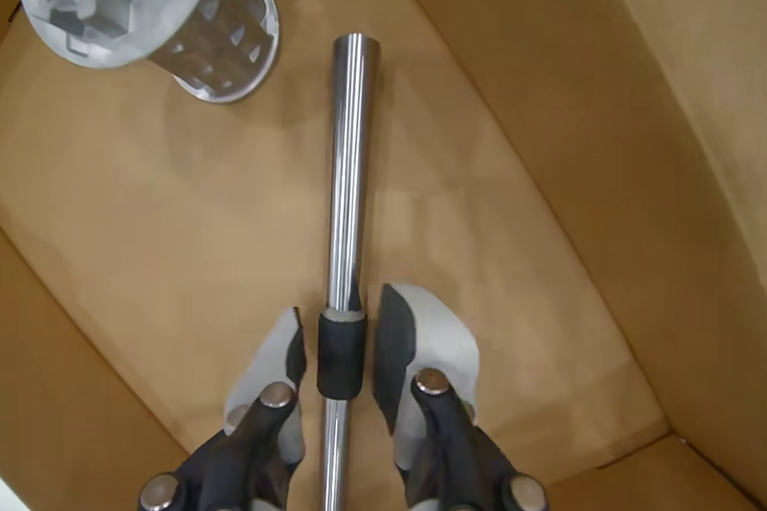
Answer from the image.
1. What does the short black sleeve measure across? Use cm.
1.8
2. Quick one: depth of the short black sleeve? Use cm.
12.3
